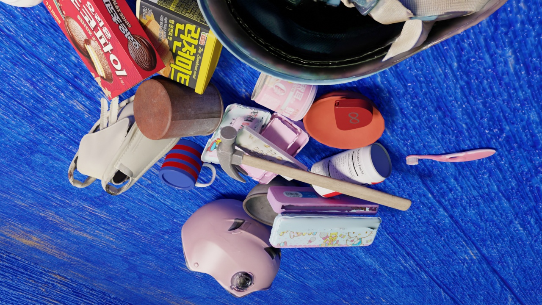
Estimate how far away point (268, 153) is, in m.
0.65
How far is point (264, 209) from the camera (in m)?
0.80
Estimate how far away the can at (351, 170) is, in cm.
68.3
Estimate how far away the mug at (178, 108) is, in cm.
59.5
